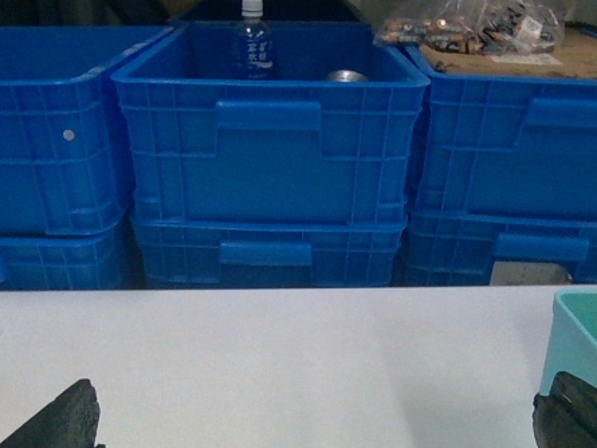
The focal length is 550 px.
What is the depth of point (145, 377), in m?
0.476
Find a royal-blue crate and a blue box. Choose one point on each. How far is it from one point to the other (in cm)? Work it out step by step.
Royal-blue crate: at (298, 149), depth ≈ 56.3 cm
Blue box: at (230, 256), depth ≈ 61.5 cm
Gap across the image ≈ 13.3 cm
Depth gap = 61.5 - 56.3 = 5.2 cm
Total distance = sqrt(gap across the image^2 + depth gap^2) = sqrt(13.3^2 + 5.2^2) = 14.3 cm
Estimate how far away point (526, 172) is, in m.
0.610
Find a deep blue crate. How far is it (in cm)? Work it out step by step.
Pixel: (510, 146)
Edges: (540, 216), (553, 80)
Apparent span = sqrt((553 - 540)^2 + (216 - 80)^2) = 137 px
Physical span ≈ 15.5 cm
Distance = focal length * physical span / apparent span = 550 * 15.5 / 137 = 62.2 cm
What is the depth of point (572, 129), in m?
0.579
